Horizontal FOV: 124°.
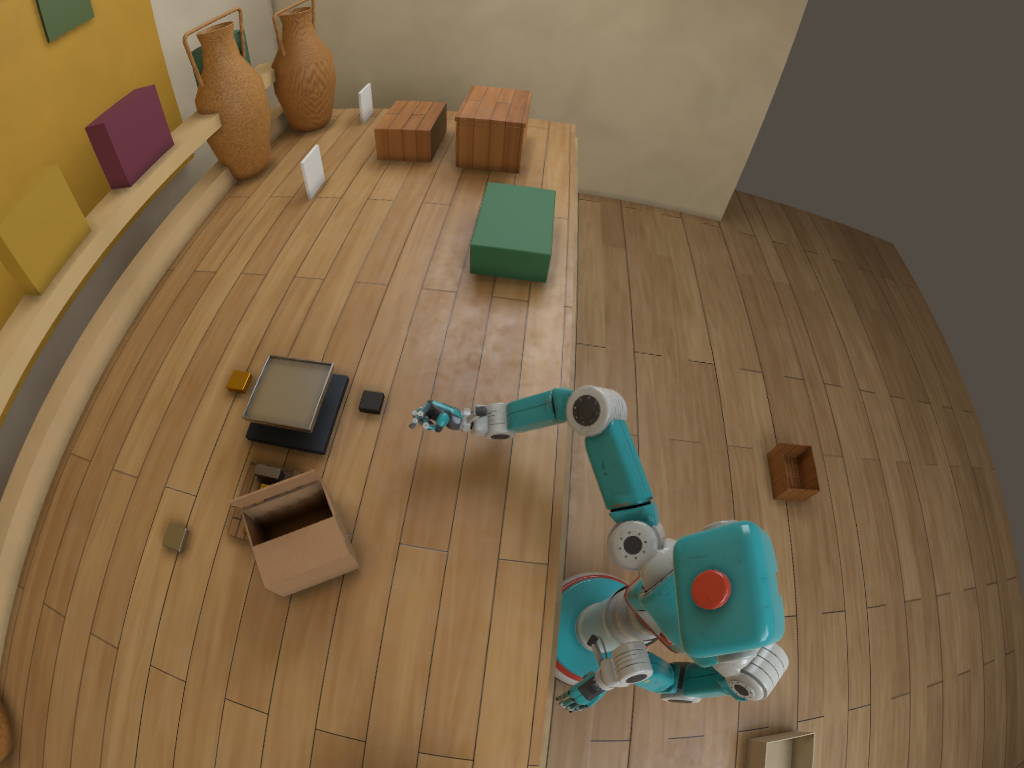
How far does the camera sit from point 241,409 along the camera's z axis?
92.5 centimetres

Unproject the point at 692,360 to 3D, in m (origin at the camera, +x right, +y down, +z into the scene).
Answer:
(0.870, -0.113, 2.164)

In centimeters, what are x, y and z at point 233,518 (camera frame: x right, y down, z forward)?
(-53.9, 26.0, 78.0)

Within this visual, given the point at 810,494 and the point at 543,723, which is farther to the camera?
the point at 810,494

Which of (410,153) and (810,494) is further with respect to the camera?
(810,494)

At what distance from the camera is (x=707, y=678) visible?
65.3cm

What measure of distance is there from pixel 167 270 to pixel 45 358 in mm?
650

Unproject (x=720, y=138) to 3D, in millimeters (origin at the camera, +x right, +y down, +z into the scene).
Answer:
(1250, -1471, 2380)

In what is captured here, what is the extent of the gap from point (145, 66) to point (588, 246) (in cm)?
238.9

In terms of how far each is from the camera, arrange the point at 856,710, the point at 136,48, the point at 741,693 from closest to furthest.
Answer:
the point at 741,693 < the point at 136,48 < the point at 856,710

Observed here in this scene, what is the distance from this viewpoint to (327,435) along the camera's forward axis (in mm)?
894

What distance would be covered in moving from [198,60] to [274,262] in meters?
0.798

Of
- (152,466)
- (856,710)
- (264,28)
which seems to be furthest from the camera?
(264,28)

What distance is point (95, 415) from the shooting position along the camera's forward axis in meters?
0.866

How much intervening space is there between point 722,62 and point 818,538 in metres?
2.452

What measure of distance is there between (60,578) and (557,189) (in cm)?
177.0

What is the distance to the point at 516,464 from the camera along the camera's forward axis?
3.000 ft

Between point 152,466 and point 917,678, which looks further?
point 917,678

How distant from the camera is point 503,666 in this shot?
0.700 metres

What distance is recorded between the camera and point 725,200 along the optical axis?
2737 mm

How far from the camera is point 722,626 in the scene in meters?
0.420

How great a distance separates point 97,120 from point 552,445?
55.67 inches

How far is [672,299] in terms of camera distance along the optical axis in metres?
2.386
